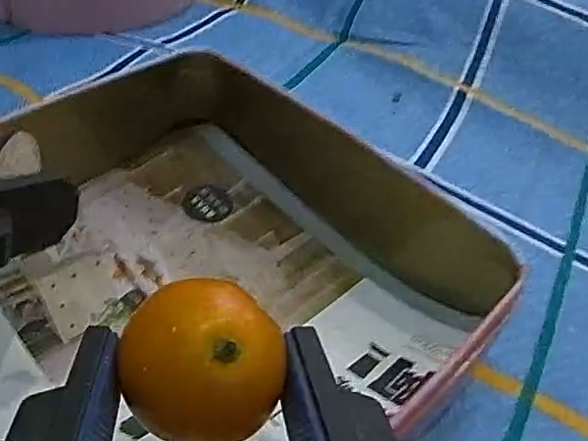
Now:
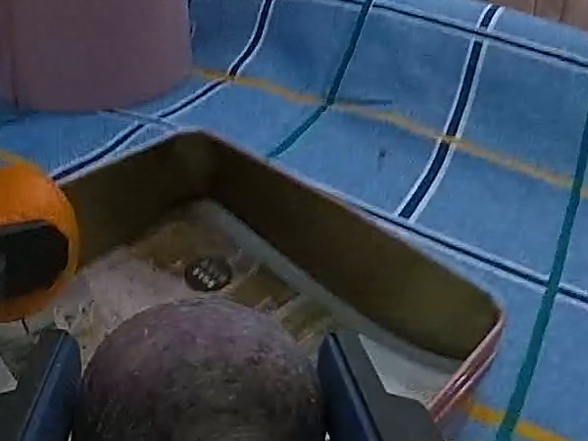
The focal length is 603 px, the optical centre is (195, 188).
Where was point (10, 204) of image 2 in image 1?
moved
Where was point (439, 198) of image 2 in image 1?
[455, 149]
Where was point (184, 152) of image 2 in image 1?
[189, 74]
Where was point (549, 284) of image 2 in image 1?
[565, 250]
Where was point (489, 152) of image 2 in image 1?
[507, 106]
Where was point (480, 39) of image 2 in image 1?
out of view
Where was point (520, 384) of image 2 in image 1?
[538, 354]
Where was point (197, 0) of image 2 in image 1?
out of view
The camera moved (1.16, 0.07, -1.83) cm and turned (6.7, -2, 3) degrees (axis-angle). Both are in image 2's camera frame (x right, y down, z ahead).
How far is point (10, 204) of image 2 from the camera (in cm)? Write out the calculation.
Same point in image 1: it moved, so can't triangulate
Depth by eye ~ 15.8 cm
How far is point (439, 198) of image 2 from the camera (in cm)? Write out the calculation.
Same point in image 1: (455, 149)
Lens distortion: too large to triangulate
Depth by eye ~ 28.0 cm
